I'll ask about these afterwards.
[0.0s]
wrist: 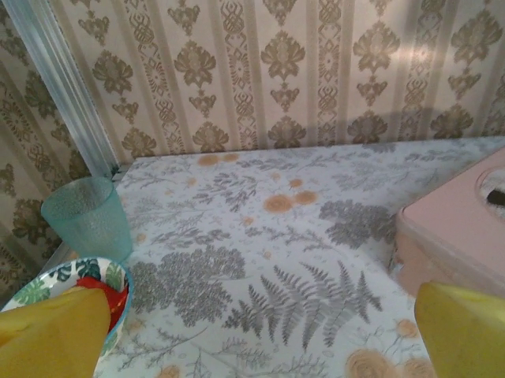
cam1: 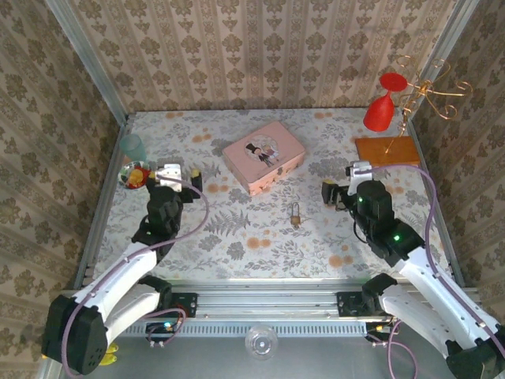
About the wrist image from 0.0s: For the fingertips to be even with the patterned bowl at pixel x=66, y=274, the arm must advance 17.5 cm.
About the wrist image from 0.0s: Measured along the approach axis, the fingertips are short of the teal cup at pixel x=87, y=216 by 20.1 cm.
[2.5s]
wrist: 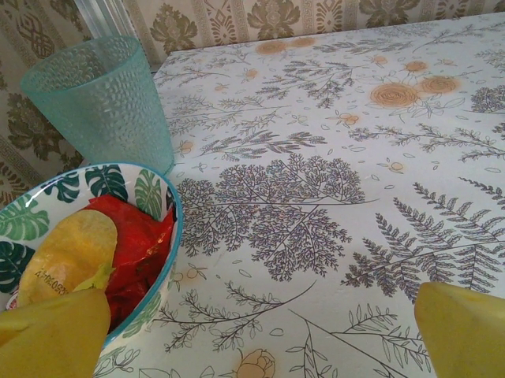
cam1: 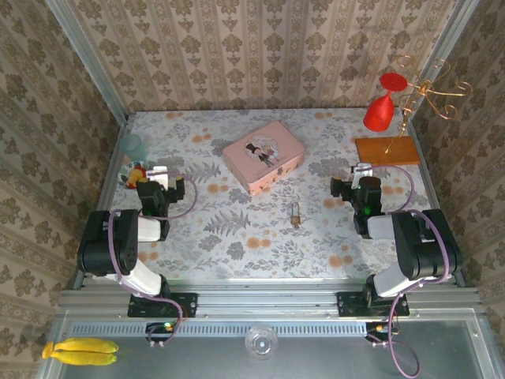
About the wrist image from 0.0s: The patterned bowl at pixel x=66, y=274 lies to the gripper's left.
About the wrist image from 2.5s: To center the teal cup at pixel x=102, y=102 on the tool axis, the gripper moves 9.3 cm to the left and 3.9 cm up.
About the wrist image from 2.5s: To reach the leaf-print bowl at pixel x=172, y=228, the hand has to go left.
